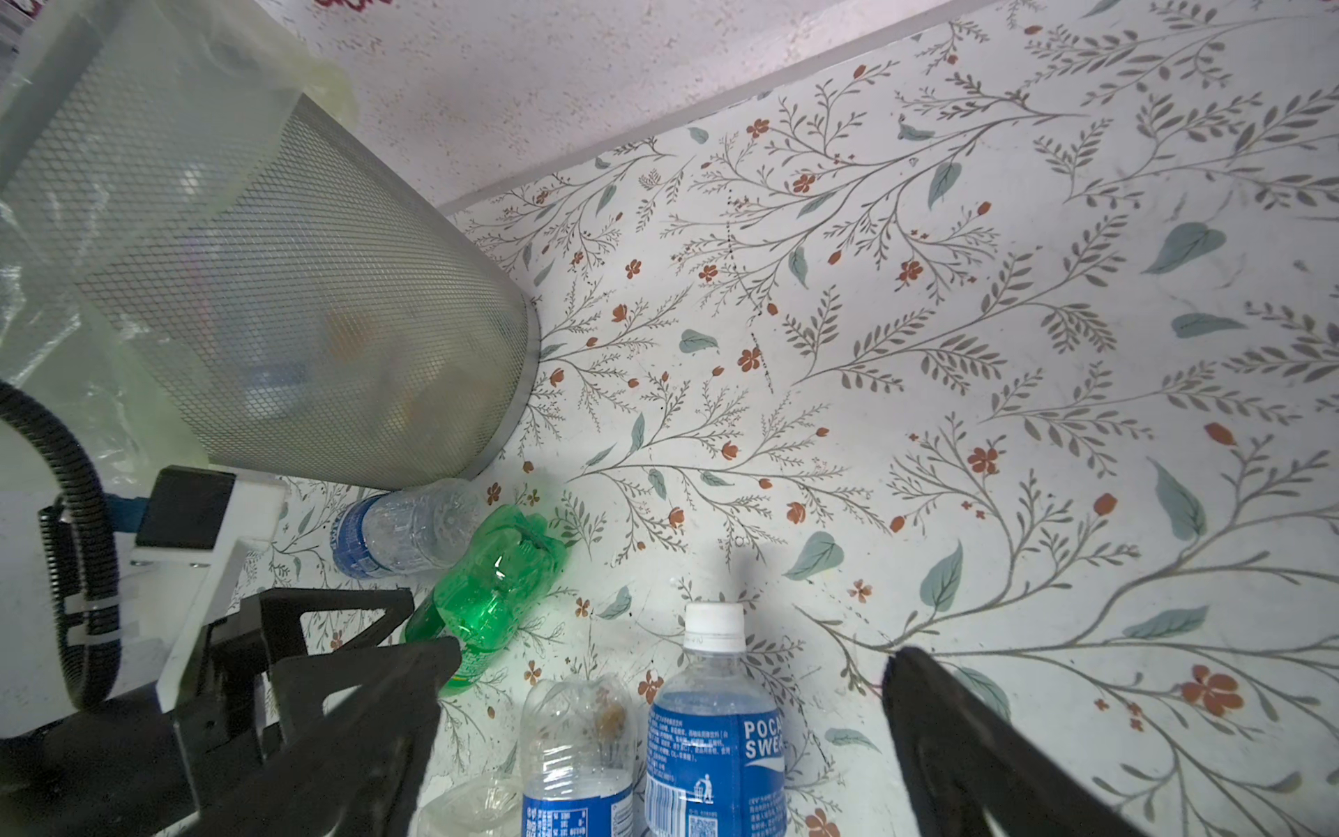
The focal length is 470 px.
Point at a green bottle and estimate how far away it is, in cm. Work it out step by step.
Pixel: (490, 591)
Edge pixels: (448, 571), (519, 627)
Size in the image = sqrt((519 - 448)^2 + (627 - 571)^2) = 90 px
Actual size: about 6.0 cm
Distance = focal length * actual size / size in the image = 470 * 6.0 / 90 = 31.3 cm
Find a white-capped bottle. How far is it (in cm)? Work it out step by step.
Pixel: (713, 736)
Edge pixels: (650, 719), (780, 719)
Size in the image = 780 - 650 = 130 px
Actual size: about 5.9 cm
Distance = focal length * actual size / size in the image = 470 * 5.9 / 130 = 21.3 cm
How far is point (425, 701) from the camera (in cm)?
9.0
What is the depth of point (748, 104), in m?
0.401
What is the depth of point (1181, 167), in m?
0.239
